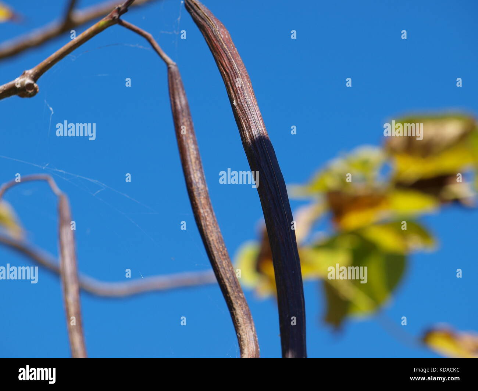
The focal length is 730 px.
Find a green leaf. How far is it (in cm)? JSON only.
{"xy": [358, 291], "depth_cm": 68.5}
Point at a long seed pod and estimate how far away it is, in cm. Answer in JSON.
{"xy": [204, 206], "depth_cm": 40.5}
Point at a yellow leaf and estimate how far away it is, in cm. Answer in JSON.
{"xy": [398, 237], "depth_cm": 69.1}
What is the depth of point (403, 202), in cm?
69.7
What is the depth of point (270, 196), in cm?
37.1
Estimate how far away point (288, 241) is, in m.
0.370
